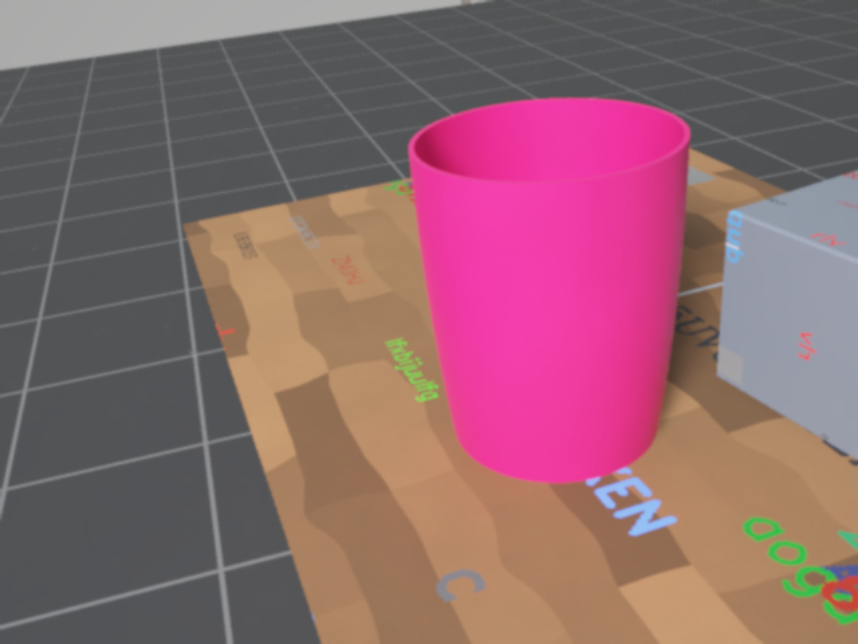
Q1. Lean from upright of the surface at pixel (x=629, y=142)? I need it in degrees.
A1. 1

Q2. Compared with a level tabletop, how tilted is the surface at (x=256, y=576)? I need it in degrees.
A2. 0

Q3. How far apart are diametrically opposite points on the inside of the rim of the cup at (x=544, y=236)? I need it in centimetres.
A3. 7

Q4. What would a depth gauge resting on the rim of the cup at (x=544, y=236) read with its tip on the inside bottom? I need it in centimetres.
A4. 8

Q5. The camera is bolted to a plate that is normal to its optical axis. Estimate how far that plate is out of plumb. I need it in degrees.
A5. 28

